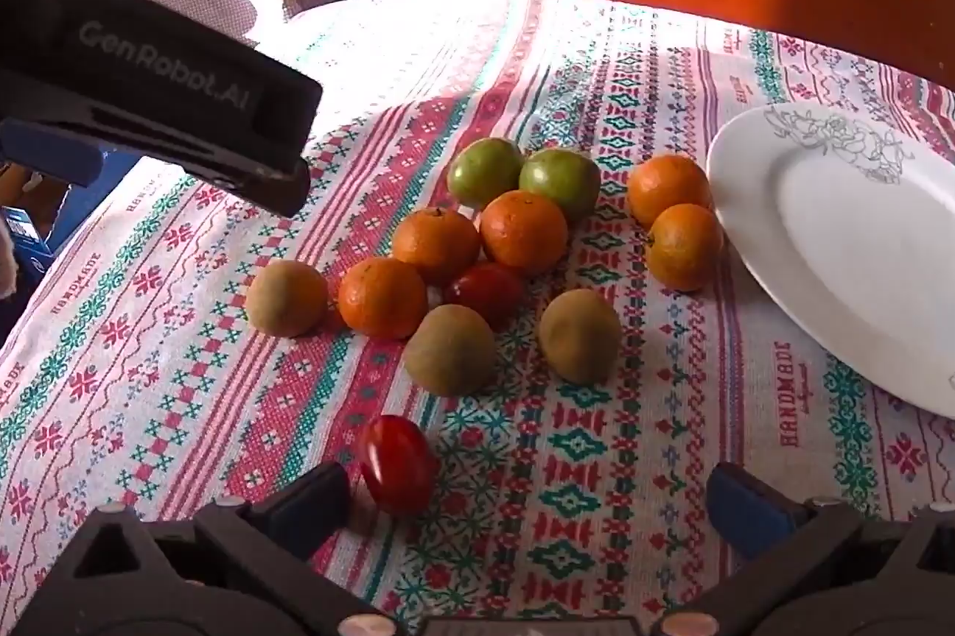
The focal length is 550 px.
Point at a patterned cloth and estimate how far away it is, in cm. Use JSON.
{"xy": [135, 387], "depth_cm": 17.2}
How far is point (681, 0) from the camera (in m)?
0.340
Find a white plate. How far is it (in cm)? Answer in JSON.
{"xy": [868, 237], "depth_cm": 21.8}
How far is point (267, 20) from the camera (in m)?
0.459
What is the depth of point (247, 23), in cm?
46.1
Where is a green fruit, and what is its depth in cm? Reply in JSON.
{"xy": [488, 168], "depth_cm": 21.4}
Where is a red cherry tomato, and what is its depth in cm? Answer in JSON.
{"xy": [397, 460], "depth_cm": 13.9}
